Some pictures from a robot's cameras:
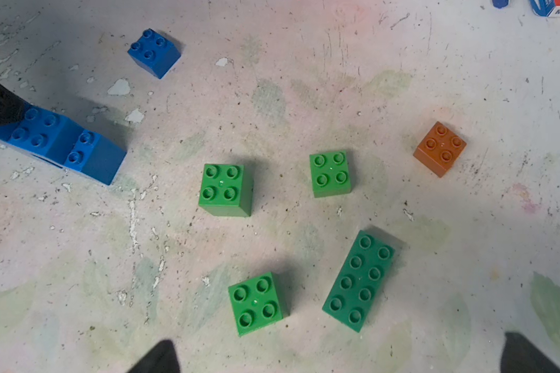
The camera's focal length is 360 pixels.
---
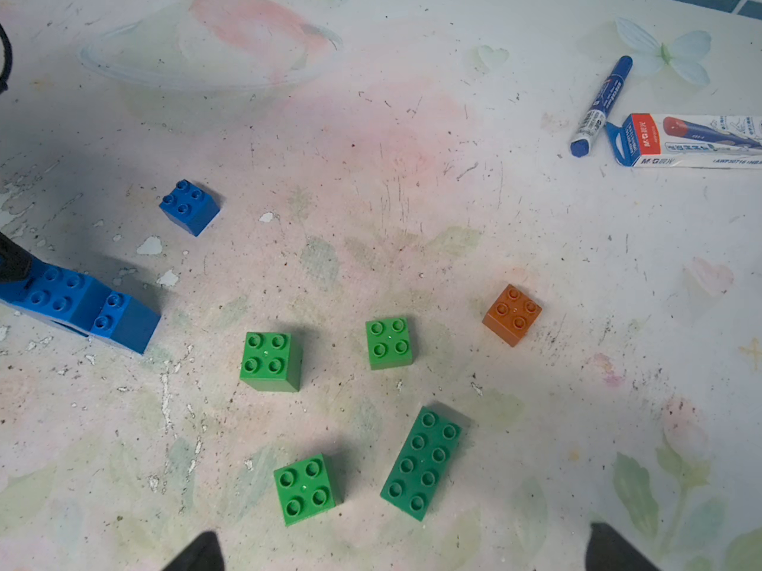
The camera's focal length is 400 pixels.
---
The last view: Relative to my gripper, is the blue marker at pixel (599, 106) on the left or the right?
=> right
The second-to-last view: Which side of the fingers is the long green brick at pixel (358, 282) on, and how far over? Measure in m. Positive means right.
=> +0.019
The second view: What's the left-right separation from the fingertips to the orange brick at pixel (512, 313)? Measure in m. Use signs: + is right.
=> +0.088
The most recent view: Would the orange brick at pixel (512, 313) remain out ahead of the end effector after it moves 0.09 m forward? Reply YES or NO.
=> YES.
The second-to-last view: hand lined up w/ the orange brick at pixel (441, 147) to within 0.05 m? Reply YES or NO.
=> NO.
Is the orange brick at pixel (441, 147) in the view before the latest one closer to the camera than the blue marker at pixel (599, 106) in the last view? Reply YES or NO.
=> YES.
